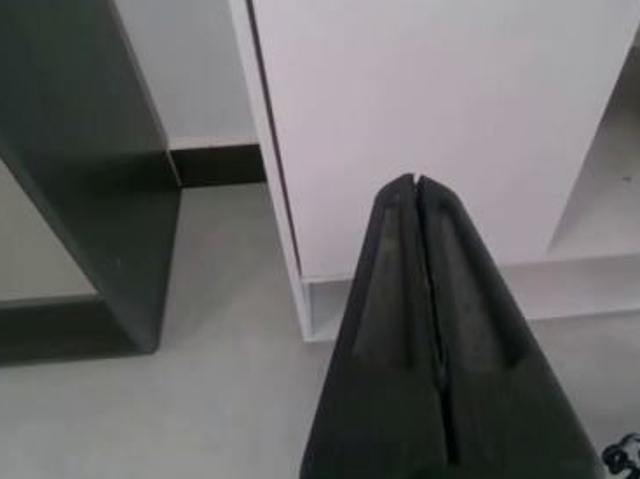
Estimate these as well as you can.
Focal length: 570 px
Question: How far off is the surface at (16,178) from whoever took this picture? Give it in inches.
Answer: Somewhere near 17 inches.

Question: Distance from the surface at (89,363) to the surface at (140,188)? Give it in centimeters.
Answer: Straight line: 20 centimeters.

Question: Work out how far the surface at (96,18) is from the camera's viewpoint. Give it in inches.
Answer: It's roughly 22 inches from the lens.

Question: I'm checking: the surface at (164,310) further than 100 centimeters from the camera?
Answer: No.

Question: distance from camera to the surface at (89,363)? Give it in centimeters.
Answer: 67 centimeters.

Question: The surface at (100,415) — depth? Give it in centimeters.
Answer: Close to 63 centimeters.

